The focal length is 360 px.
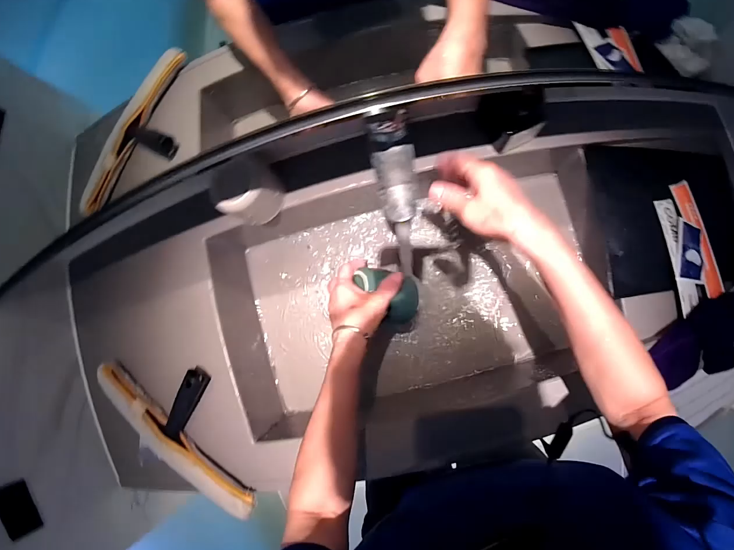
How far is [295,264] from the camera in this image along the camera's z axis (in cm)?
62.6

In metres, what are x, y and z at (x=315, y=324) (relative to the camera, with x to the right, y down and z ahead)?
(-0.090, 0.085, 0.615)

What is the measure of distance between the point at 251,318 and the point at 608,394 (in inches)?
20.83

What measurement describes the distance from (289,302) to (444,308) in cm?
27.3

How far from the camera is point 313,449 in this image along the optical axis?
13.70 inches

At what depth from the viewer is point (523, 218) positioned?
0.980ft

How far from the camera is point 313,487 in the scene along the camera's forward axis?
317mm

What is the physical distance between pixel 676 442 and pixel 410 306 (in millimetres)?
393

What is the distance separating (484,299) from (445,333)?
0.09m

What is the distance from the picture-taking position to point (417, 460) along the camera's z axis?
1.460 ft

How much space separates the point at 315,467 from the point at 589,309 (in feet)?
1.03

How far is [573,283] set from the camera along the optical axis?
28.3 centimetres

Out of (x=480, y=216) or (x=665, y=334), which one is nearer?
(x=480, y=216)

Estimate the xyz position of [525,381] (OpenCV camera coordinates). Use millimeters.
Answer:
(276, 184, 558)

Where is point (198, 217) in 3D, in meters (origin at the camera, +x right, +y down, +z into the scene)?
(-0.326, -0.115, 0.629)

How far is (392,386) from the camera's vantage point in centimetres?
58.3

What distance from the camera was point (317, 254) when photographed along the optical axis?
2.046 feet

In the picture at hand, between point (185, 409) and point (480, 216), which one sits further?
point (185, 409)

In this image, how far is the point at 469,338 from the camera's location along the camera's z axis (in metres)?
0.58

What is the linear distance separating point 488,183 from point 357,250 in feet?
1.08
